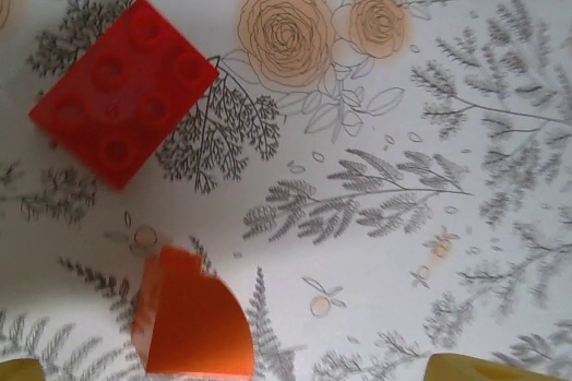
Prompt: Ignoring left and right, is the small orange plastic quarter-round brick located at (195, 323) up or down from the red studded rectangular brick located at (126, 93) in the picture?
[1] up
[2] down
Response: 2

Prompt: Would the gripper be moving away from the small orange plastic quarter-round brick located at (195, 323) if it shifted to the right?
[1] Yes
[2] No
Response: 1

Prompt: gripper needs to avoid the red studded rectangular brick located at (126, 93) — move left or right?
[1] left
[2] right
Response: 2

